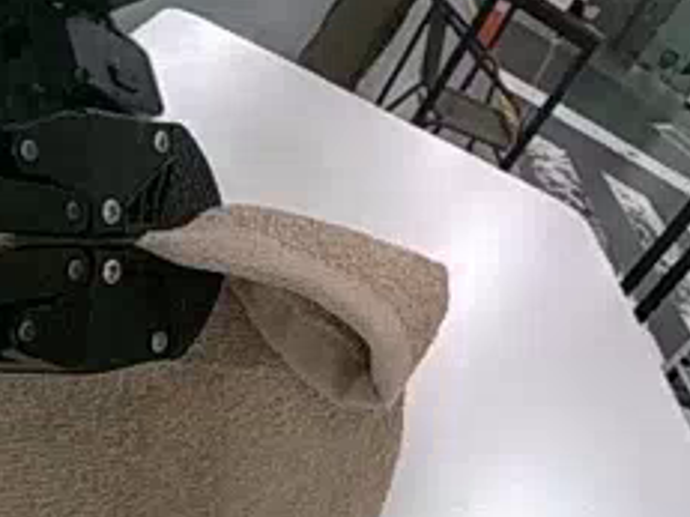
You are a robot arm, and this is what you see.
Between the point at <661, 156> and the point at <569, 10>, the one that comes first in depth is the point at <569, 10>.
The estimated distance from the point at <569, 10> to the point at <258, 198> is 1.55 meters.
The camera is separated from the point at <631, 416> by 0.52 meters.
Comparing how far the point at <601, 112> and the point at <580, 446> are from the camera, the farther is the point at <601, 112>.
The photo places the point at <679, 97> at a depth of 7.35 meters.
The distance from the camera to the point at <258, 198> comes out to 0.52 meters.
